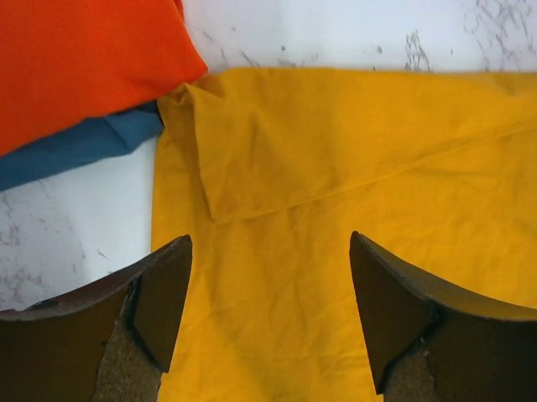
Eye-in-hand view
Operator: would 4 centimetres of forward travel leave the gripper short of the orange t-shirt at pixel <84, 59>
(Y/N)
Robot: Y
Operator: Follow the gripper's pointing line: does it get within 5 centimetres of the orange t-shirt at pixel <84, 59>? (Y/N)
Robot: N
